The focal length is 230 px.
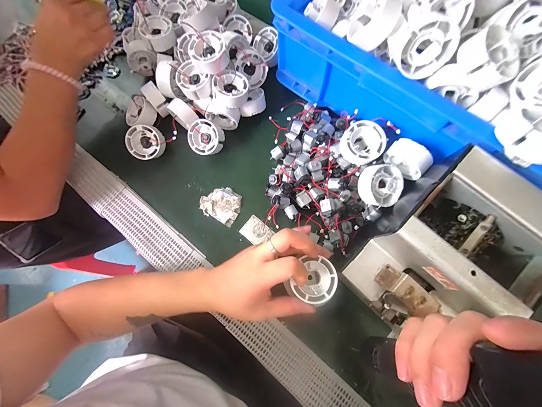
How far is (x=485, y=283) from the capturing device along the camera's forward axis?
20.4 centimetres

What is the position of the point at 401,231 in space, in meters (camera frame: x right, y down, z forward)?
(0.122, 0.026, 0.220)

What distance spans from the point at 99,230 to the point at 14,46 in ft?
1.361

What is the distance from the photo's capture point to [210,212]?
382 millimetres

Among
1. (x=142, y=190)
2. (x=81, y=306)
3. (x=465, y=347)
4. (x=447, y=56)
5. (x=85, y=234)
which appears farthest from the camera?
(x=85, y=234)

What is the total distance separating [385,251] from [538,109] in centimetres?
19.3

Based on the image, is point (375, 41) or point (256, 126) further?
point (256, 126)

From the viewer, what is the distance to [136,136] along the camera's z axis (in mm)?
385

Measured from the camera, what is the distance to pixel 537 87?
9.03 inches

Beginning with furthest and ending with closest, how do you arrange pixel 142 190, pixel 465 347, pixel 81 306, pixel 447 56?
pixel 142 190 > pixel 81 306 > pixel 447 56 > pixel 465 347

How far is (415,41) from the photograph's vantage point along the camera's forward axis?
245mm

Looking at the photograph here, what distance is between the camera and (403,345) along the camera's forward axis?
168mm

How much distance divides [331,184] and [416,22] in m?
0.193

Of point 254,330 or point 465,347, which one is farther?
point 254,330

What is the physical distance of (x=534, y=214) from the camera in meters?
0.218

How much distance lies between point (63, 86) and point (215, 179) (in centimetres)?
25.1

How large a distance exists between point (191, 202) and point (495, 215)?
1.269ft

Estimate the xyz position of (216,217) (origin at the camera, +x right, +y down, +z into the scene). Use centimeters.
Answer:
(-8.8, 2.3, 38.0)

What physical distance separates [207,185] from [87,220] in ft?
1.116

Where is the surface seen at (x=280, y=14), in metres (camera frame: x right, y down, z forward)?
(0.013, -0.248, 0.307)

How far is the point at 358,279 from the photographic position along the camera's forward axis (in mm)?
277

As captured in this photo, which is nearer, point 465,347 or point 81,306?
point 465,347

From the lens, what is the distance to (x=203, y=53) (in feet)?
1.132
